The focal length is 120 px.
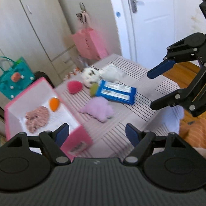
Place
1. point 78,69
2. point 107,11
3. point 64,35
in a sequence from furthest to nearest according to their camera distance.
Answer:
point 78,69
point 64,35
point 107,11

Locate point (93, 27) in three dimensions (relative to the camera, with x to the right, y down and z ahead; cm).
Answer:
(-6.6, -59.9, 79.9)

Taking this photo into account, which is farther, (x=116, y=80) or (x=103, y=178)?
(x=116, y=80)

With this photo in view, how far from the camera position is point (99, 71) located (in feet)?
1.619

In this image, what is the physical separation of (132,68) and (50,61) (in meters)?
0.913

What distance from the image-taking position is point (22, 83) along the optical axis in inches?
30.51

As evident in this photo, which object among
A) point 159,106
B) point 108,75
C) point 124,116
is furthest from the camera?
point 108,75

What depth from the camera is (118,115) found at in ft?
1.204

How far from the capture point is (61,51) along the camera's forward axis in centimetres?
110.1

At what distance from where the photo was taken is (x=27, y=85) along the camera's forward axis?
82.0cm

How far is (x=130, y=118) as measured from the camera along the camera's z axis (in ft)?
1.149

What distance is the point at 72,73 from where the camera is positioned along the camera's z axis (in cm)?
129.9

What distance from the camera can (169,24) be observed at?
3.066 ft

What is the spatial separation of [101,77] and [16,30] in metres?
0.909

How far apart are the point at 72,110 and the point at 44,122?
0.113 meters

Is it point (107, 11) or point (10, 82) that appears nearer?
point (107, 11)

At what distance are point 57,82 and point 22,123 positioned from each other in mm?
918

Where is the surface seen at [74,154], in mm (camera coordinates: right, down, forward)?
(-74, 140, 288)

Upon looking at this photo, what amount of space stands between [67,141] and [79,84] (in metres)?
0.274

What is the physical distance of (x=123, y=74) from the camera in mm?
485

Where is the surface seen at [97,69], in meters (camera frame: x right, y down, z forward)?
(-0.023, -0.157, 0.541)

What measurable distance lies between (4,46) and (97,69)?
86.5 centimetres
